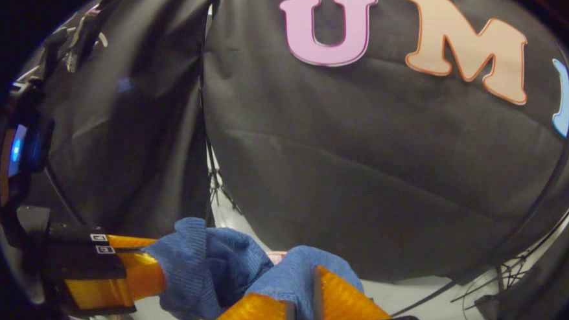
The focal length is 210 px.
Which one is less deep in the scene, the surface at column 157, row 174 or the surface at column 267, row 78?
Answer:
the surface at column 267, row 78
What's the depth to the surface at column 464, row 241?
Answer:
423 millimeters
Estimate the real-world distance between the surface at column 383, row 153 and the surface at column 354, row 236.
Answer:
368 millimeters
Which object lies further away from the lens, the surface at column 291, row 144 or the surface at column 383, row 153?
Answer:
the surface at column 291, row 144
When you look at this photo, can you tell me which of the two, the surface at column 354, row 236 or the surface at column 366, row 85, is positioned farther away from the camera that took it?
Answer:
the surface at column 354, row 236
